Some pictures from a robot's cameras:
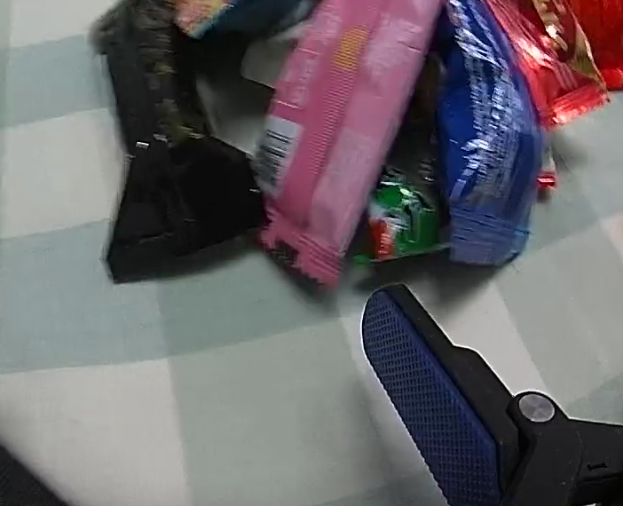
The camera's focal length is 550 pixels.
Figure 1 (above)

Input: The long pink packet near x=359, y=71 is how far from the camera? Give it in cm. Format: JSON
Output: {"estimate_cm": 15.1}
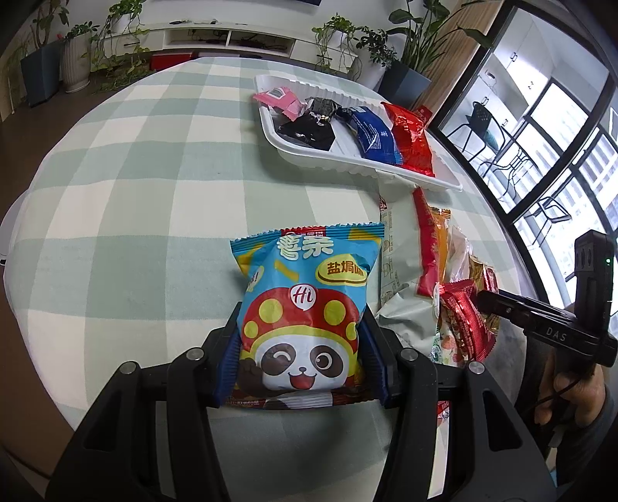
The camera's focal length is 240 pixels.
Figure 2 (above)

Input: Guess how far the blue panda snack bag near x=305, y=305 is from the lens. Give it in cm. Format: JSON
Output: {"estimate_cm": 9.4}
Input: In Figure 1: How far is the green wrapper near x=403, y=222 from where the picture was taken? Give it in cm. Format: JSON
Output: {"estimate_cm": 16.1}
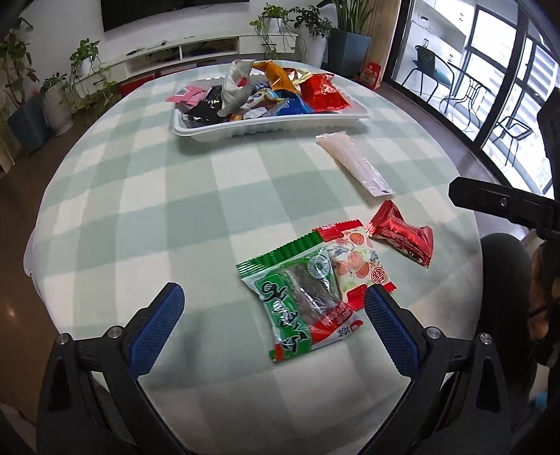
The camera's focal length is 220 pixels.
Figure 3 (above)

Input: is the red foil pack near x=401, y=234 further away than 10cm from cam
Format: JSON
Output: {"estimate": true}
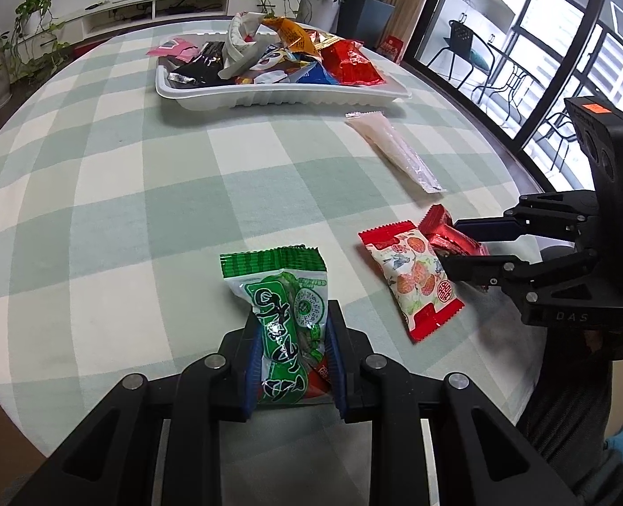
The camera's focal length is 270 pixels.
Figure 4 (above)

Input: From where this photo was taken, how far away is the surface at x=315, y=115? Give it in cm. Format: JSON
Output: {"estimate_cm": 23.5}
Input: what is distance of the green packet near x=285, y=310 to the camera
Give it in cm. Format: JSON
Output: {"estimate_cm": 10.9}
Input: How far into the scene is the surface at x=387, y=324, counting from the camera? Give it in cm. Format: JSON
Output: {"estimate_cm": 14.4}
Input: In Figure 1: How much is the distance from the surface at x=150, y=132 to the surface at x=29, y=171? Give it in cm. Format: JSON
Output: {"estimate_cm": 6.2}
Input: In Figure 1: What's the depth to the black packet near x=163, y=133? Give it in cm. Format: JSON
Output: {"estimate_cm": 15.9}
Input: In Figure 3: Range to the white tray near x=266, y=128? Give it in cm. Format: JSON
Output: {"estimate_cm": 25.1}
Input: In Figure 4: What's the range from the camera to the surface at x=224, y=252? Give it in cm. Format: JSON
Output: {"estimate_cm": 14.3}
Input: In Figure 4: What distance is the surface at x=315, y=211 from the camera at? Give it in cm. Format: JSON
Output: {"estimate_cm": 17.3}
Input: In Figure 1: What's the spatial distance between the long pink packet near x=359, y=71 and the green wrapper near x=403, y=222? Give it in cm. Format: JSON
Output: {"estimate_cm": 4.5}
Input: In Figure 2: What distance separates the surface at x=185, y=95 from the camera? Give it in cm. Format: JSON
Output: {"estimate_cm": 23.7}
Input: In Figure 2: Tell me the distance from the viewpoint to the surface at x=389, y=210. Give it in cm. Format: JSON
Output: {"estimate_cm": 20.5}
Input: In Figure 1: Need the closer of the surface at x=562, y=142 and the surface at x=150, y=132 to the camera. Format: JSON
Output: {"estimate": "surface at x=150, y=132"}
